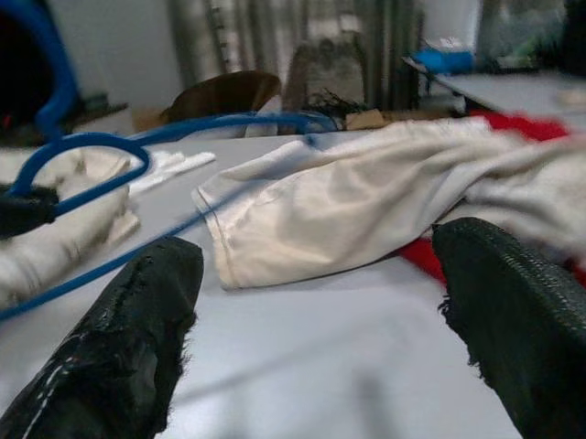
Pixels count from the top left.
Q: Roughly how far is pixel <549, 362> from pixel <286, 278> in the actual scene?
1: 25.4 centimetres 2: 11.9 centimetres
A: 1
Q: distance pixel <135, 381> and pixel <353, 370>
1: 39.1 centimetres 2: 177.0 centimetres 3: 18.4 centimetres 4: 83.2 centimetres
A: 3
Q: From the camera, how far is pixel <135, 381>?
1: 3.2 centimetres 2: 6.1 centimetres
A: 2
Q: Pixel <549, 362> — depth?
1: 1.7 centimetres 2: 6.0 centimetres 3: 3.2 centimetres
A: 2
